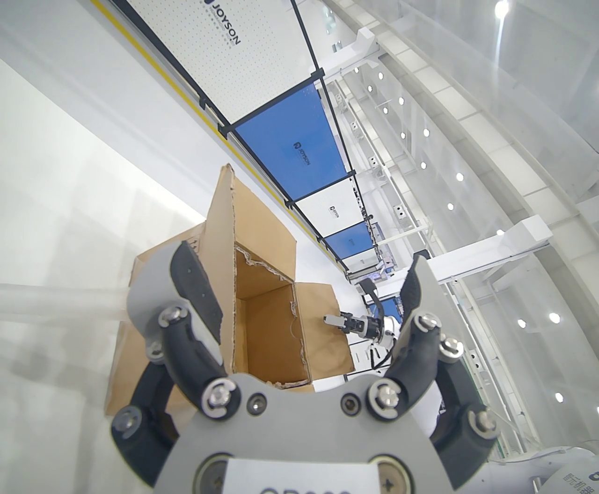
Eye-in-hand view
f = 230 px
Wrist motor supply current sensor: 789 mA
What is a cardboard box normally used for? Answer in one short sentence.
It is normally used for storing or shipping things.
what is the distance from camera to the spot at pixel [246, 33] minus the distance to the spot at pixel [101, 122]
In feet, please. A rough figure will do.
2ft
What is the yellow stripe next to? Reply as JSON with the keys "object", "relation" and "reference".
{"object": "yellow stripe", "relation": "next to", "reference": "row of white and blue panels"}
Report the depth value at the spot at pixel [543, 258]. In feet, please. A rough figure will do.
13ft
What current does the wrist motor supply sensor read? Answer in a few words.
789 mA
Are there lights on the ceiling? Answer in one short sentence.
Yes, there are lights on the ceiling.
Please report the distance between the lens and the spot at pixel [312, 257]. In feet, please. A rough figure will do.
13ft
Is the box @ [304, 285] less than 0.8ft out from the lens? (yes/no)
no
